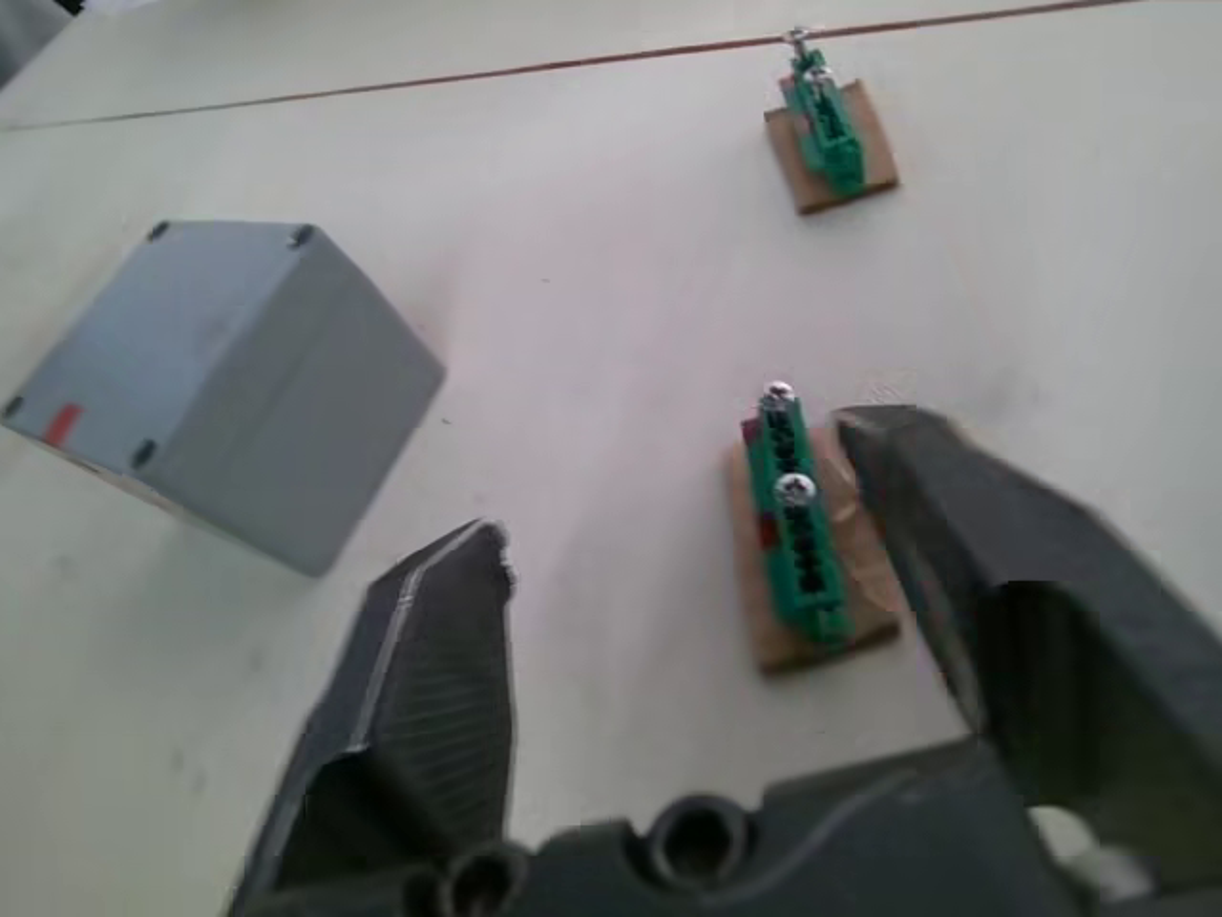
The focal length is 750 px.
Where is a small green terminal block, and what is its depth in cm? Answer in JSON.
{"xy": [795, 535], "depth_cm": 13.0}
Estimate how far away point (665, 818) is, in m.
0.063
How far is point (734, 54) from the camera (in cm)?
22.8
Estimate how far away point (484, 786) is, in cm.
8.0
